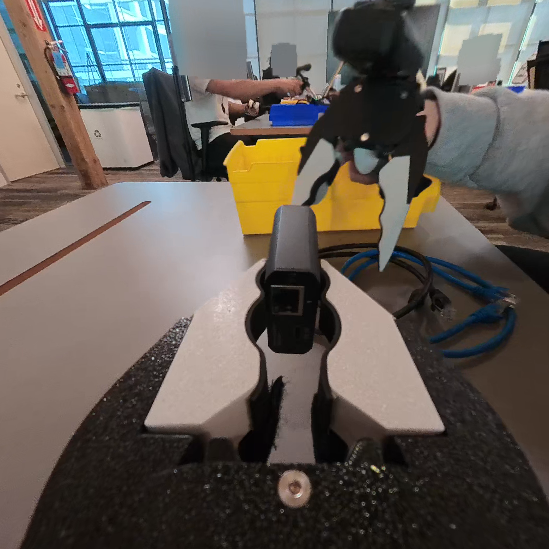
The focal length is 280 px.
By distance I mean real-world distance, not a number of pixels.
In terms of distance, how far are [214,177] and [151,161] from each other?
110.99 inches

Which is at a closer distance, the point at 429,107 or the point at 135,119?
the point at 429,107

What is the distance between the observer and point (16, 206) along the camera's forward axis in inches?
117.24

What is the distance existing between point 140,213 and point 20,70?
516.8 cm

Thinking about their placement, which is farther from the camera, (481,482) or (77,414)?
(77,414)

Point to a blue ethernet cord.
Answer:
(482, 315)

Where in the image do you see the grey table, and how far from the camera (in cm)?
(99,282), 34.5 cm

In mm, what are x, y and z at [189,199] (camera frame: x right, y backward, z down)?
(-174, -617, -154)

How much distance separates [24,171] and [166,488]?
17.365 feet

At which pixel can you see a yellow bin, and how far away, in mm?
(271, 187), 390 mm

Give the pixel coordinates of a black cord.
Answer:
[425, 275]

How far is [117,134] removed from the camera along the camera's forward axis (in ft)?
13.176

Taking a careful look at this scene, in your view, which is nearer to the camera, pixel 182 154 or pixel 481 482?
pixel 481 482

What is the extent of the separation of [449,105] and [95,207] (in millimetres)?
608

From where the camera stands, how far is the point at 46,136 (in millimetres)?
4353

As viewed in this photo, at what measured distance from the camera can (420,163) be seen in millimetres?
240

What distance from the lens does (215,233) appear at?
451mm

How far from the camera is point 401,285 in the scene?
30.0 centimetres

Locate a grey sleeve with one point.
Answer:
[538,143]

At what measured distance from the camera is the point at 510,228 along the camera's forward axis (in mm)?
1899

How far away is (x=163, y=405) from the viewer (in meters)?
0.067

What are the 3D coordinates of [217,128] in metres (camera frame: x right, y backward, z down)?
(-0.376, -2.022, -0.981)

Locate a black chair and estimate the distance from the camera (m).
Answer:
[546, 271], 0.378 m
